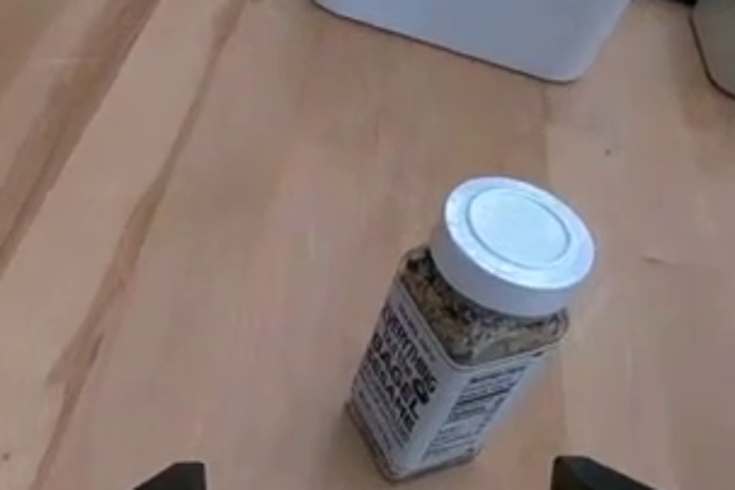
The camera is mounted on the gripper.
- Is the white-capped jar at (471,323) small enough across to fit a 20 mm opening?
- No.
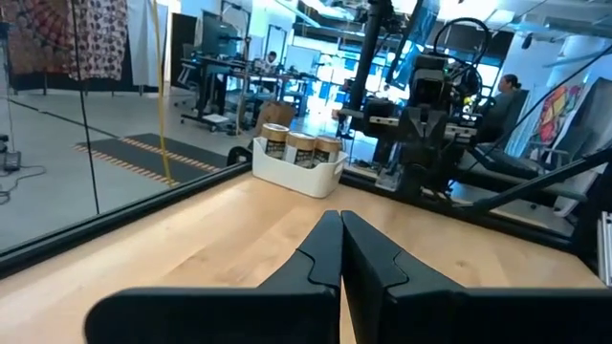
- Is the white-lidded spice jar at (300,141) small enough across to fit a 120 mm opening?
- Yes.
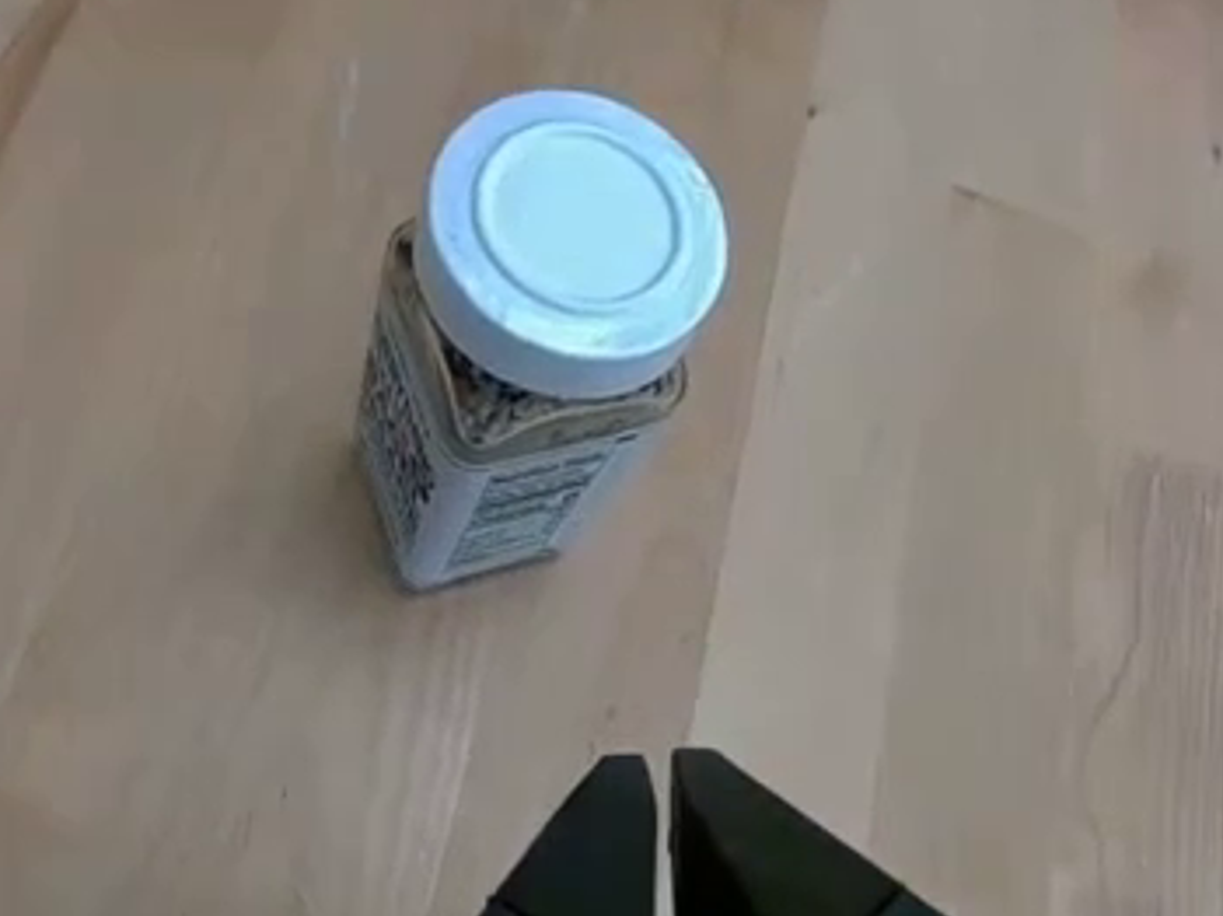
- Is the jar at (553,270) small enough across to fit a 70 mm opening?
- Yes.
